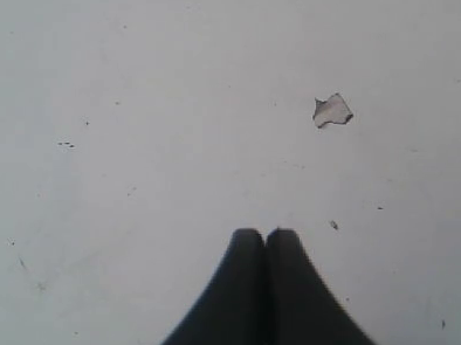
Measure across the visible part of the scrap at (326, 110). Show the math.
Physical span ≈ 1.9 cm
Endpoints: (314, 112), (349, 107)
Apparent span = √((349 − 314)² + (112 − 107)²) = 35 px
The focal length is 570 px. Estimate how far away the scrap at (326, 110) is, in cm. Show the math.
Distance = focal length × physical span / apparent span = 570 × 1.9 / 35 = 30.9 cm
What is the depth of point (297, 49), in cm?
34.0
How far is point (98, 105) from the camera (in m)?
0.322
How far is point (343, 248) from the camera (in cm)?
25.1
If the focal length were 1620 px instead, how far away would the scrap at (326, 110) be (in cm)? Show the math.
Distance = focal length × physical span / apparent span = 1620 × 1.9 / 35 = 87.9 cm
